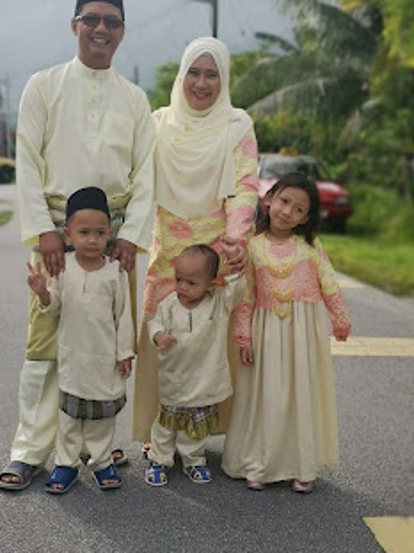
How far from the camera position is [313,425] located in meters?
4.44

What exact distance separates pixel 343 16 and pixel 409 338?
14128 mm

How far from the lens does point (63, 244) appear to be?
429 centimetres

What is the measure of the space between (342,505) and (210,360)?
888 mm

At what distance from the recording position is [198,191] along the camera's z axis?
177 inches

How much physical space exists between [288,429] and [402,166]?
620 inches

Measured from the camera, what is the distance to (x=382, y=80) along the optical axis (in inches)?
697

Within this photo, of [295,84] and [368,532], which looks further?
[295,84]

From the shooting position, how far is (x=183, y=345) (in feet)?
14.5

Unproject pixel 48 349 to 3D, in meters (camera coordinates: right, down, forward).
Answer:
(-0.73, 0.34, 4.38)

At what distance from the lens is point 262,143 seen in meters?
27.5

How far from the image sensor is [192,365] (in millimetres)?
4441

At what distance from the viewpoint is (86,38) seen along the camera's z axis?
13.9 ft

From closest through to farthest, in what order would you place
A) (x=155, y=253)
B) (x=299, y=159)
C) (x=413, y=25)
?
(x=155, y=253), (x=413, y=25), (x=299, y=159)

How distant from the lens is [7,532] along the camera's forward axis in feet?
12.6

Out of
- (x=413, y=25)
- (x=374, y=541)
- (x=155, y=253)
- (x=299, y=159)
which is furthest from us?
(x=299, y=159)

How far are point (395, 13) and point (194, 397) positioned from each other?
1012 centimetres

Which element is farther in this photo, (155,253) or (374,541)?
(155,253)

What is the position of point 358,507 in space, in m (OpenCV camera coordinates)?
(0.68, 1.04, 4.28)

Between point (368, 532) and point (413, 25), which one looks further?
point (413, 25)

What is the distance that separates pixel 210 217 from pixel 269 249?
0.31 metres

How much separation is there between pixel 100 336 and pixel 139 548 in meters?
1.01

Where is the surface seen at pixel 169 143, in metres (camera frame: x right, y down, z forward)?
(-0.17, -0.62, 4.47)
